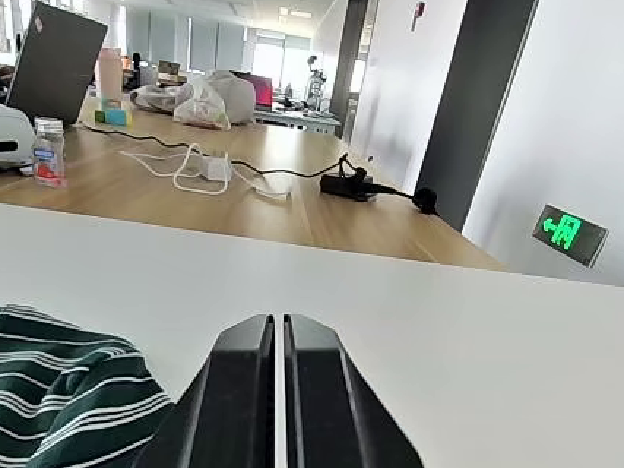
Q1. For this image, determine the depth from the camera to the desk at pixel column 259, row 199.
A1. The camera is 0.686 m from the desk at pixel column 259, row 199.

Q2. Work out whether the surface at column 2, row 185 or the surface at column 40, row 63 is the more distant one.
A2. The surface at column 40, row 63 is farther.

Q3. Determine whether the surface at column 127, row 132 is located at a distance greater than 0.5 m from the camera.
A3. yes

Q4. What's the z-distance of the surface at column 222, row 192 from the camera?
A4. Maybe 0.682 m.

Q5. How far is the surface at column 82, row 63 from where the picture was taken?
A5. Estimated at 0.975 m.

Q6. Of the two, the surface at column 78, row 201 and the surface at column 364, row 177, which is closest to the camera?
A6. Looks like the surface at column 78, row 201.

